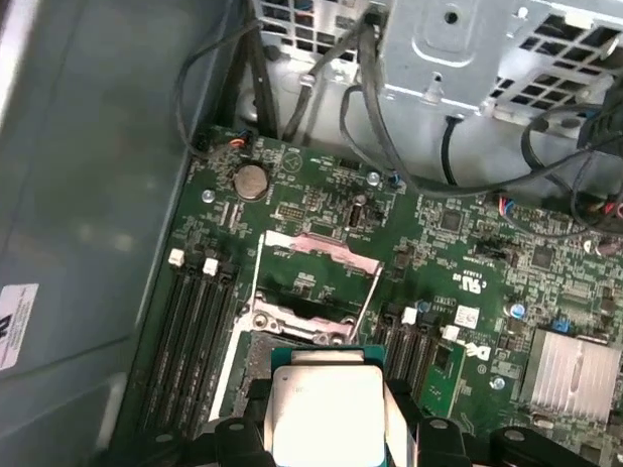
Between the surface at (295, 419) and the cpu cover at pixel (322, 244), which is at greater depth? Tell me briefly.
Probably the cpu cover at pixel (322, 244).

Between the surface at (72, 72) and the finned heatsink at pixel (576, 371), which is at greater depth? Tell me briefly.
Probably the finned heatsink at pixel (576, 371).

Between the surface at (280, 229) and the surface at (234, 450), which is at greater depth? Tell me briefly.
Probably the surface at (280, 229).

